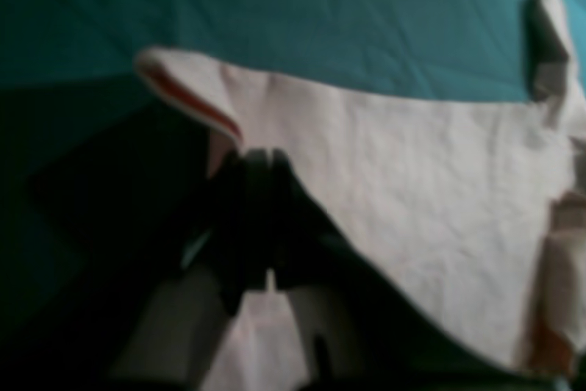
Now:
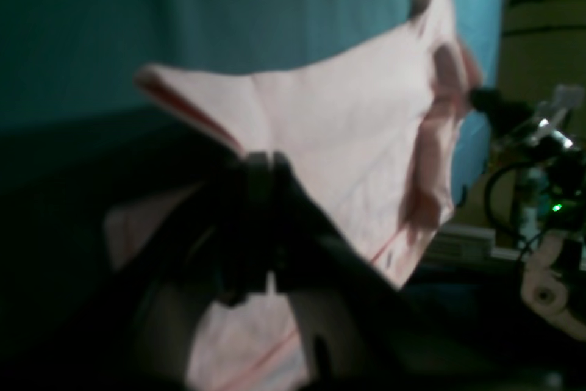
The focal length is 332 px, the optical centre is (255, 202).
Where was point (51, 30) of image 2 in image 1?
[39, 260]
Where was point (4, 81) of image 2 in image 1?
out of view
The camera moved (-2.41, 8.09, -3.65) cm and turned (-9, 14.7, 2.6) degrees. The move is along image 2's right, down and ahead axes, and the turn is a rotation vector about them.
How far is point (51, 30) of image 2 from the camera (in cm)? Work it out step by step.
Match in image 1: (39, 260)
Lens distortion: small
Without the rotation = (39, 260) rotated by (9, -14.7, -2.6) degrees = (-101, 229)
Disparity in y = 229 - 30 = 199 px
Pixels from centre = 229 - 202 = 27 px
Depth = (focal length * move down - pixels from centre * move ahead) / disparity = (332 * 8.09 - 27 * (-3.65)) / 199 = (2685.88 - (-98.55)) / 199 = 2784.43 / 199 = 14.0 cm
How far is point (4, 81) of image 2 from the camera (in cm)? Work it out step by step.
Match in image 1: out of view, so can't triangulate
Depth by eye ≈ 12.8 cm
